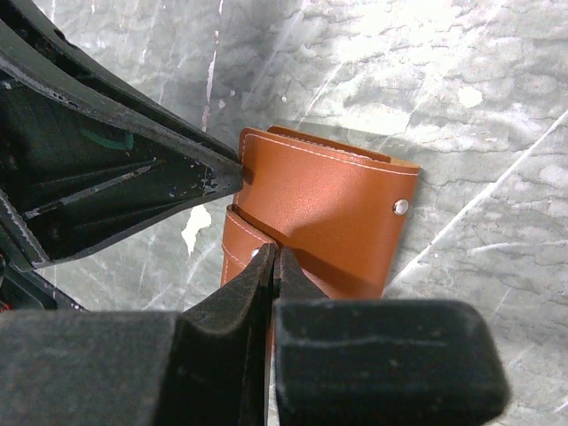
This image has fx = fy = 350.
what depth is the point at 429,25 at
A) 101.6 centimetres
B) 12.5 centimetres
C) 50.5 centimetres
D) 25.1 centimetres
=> B) 12.5 centimetres
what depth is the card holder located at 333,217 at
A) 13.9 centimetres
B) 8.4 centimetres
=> A) 13.9 centimetres
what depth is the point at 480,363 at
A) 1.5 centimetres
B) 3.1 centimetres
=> B) 3.1 centimetres
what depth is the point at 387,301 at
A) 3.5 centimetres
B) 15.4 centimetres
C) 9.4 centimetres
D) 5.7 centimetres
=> A) 3.5 centimetres
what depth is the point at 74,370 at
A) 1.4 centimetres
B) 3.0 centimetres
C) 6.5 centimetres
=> B) 3.0 centimetres
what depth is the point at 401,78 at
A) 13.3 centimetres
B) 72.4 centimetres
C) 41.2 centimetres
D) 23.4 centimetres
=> A) 13.3 centimetres
